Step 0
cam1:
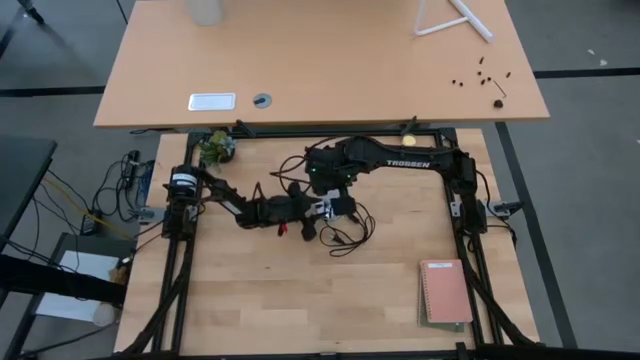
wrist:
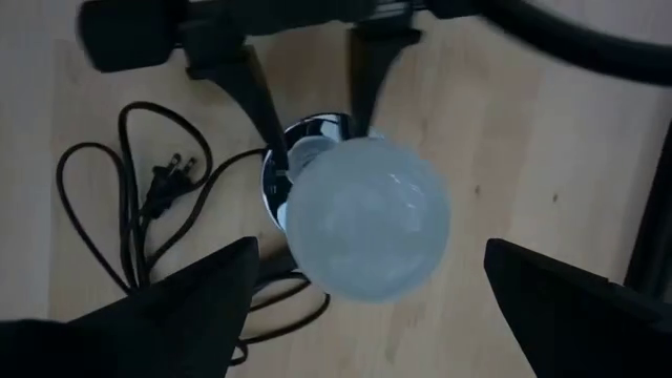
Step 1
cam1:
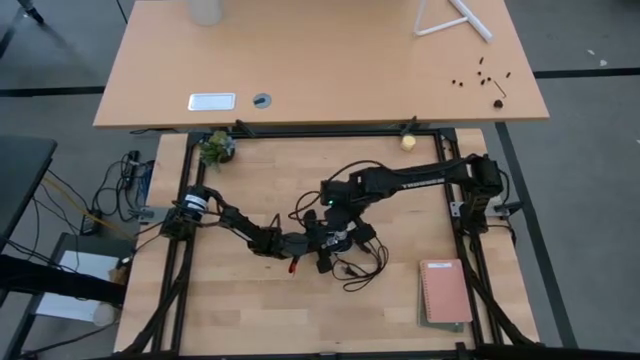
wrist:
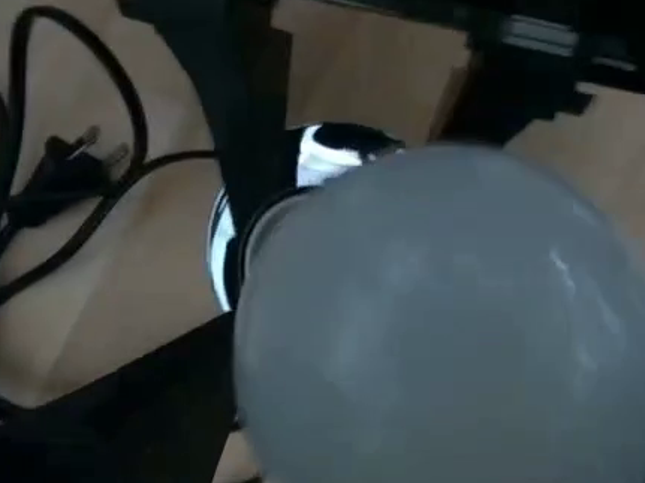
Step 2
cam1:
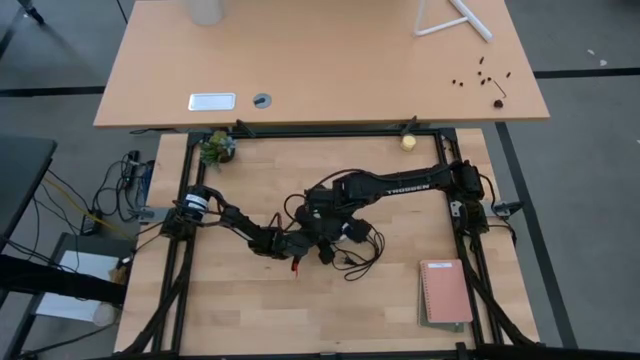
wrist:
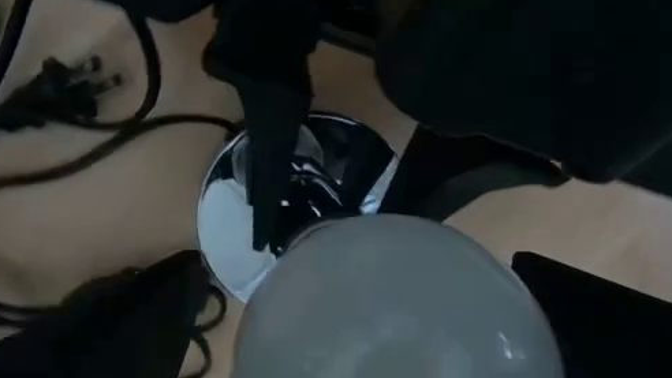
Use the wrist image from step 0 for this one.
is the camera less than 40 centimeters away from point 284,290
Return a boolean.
true
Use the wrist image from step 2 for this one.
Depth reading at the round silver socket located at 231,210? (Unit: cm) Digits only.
20.0
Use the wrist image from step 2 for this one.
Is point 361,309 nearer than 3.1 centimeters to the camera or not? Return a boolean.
false
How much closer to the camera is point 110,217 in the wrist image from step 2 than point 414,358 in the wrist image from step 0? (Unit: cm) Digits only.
9.1
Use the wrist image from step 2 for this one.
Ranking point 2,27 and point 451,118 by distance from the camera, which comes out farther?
point 2,27
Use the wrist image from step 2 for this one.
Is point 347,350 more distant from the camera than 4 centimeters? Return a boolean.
true
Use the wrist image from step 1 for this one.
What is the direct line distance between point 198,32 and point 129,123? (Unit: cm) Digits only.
10.4
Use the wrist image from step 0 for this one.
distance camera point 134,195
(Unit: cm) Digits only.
23.9
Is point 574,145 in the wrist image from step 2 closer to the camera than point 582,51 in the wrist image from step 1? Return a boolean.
true
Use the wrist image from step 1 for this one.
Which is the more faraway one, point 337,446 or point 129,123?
point 129,123
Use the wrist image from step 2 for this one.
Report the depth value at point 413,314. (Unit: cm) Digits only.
7.7
